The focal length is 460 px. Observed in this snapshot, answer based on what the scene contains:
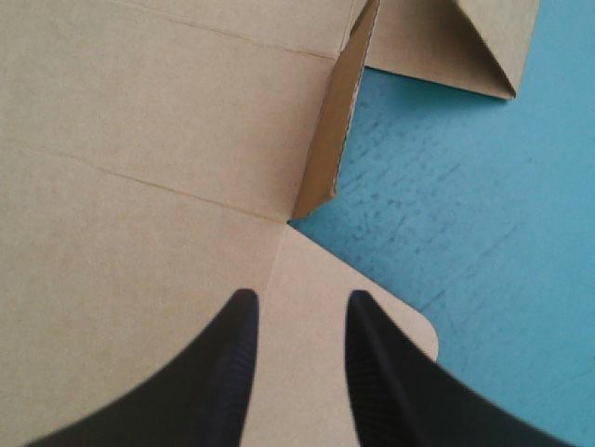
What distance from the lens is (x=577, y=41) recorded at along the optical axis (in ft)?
0.877

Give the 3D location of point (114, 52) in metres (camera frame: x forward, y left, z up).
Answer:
(0.276, 0.108, 0.089)

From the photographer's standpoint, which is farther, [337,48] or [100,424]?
[337,48]

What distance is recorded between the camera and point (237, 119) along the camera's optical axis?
0.885 feet

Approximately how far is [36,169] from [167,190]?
0.078 m

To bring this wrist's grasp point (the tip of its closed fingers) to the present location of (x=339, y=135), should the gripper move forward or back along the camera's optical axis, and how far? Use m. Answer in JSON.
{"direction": "forward", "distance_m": 0.070}

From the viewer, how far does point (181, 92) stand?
10.73 inches

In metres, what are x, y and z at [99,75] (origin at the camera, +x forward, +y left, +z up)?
(0.276, 0.117, 0.075)

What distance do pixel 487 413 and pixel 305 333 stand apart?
194 millimetres

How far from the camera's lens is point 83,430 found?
61 mm

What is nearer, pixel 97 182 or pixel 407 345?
pixel 407 345

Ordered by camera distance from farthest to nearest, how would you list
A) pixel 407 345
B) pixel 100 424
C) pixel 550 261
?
pixel 550 261
pixel 407 345
pixel 100 424

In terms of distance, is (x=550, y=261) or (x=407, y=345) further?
(x=550, y=261)

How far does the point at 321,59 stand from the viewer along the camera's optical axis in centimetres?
27.1

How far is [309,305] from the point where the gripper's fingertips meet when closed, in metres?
0.138

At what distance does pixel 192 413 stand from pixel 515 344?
0.237 meters

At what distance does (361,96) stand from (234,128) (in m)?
0.076

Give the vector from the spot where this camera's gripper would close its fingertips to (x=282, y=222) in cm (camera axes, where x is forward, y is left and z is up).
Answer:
(14.1, 1.0, 2.1)

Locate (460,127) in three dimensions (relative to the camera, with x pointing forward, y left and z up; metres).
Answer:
(0.266, -0.094, 0.043)

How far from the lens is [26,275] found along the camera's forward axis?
0.266 metres

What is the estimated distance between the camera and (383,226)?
26.3 centimetres

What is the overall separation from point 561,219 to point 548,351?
0.240ft

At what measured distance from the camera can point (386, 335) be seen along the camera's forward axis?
9.4cm

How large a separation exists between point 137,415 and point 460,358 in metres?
0.228

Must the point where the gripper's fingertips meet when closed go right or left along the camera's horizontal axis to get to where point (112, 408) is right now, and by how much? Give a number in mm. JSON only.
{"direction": "left", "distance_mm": 28}

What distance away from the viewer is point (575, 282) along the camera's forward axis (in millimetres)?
257

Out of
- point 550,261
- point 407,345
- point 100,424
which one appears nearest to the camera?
point 100,424
